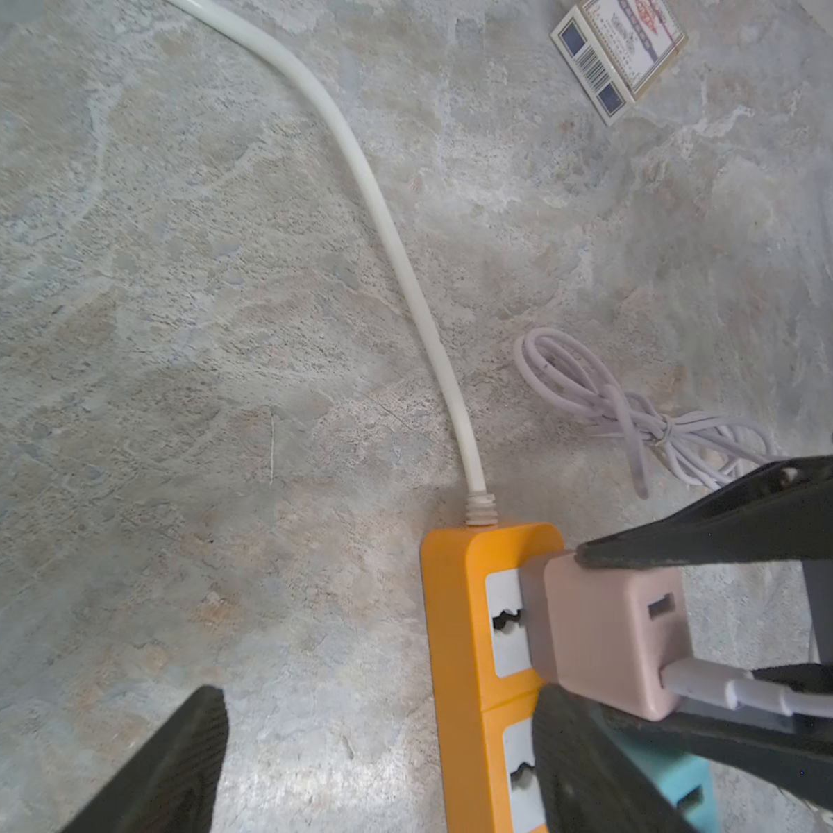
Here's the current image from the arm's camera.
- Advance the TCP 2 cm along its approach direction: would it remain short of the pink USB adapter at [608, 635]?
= Yes
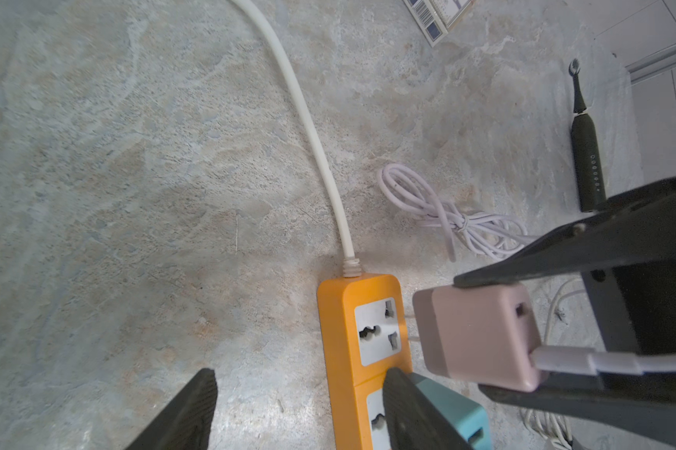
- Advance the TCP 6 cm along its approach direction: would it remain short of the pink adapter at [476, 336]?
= No
